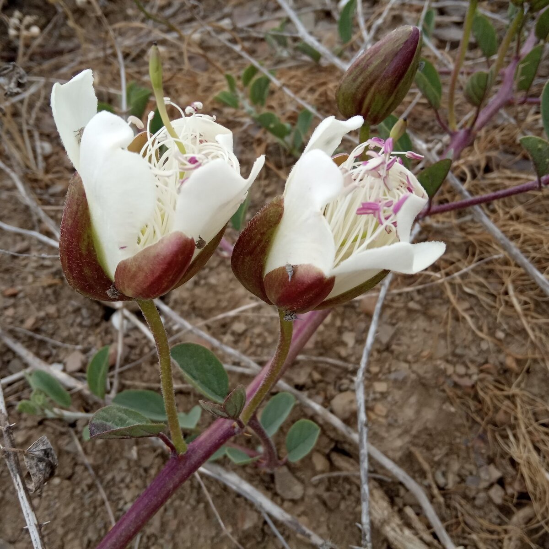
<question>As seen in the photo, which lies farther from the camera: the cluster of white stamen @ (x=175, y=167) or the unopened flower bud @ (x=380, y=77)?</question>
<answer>unopened flower bud</answer>
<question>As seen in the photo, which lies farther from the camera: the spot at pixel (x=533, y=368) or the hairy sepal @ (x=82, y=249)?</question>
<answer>spot at pixel (x=533, y=368)</answer>
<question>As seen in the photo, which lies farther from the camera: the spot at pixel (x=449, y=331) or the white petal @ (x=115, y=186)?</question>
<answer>spot at pixel (x=449, y=331)</answer>
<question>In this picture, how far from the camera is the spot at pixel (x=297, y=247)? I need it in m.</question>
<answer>0.151</answer>
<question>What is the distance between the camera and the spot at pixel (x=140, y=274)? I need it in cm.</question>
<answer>14.7</answer>
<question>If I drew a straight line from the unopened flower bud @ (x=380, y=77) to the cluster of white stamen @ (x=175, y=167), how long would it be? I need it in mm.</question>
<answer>61</answer>
